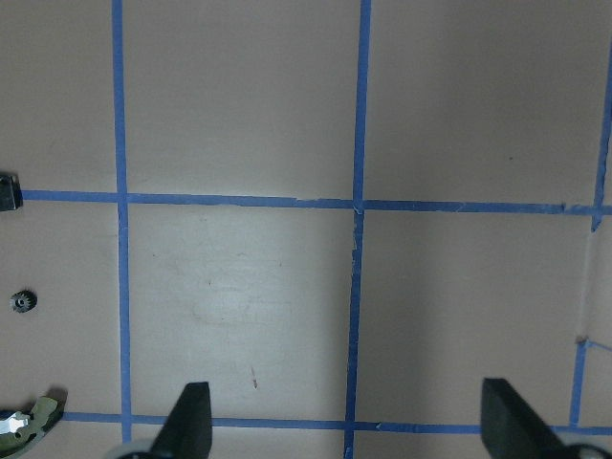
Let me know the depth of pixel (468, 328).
46.7cm
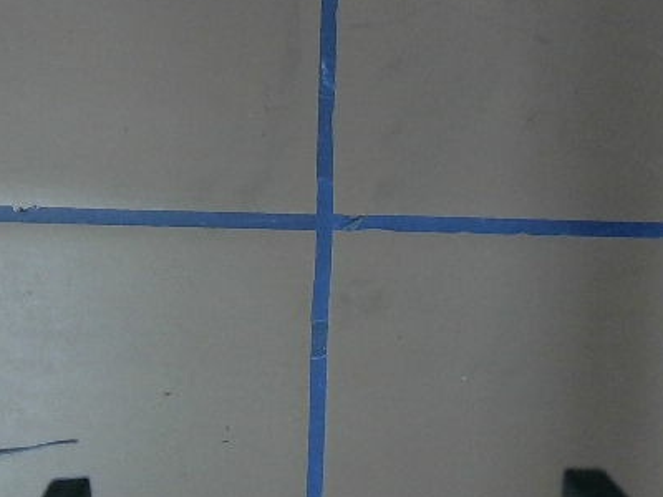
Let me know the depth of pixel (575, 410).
50.5cm
